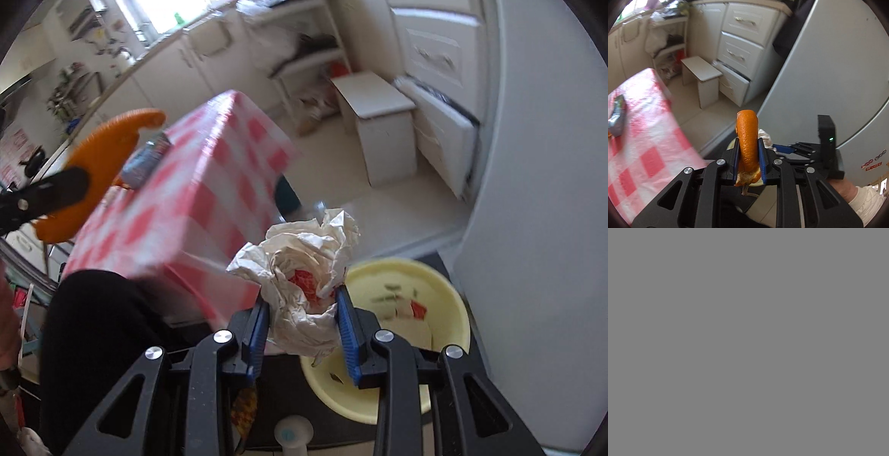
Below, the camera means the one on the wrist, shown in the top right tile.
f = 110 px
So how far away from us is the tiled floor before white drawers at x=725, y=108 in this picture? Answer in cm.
80.5
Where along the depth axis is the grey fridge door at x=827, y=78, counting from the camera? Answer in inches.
10.1
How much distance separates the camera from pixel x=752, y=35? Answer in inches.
17.5
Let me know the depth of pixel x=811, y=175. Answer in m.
0.056
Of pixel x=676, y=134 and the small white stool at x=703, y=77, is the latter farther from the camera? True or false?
true
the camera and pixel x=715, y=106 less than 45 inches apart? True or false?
true
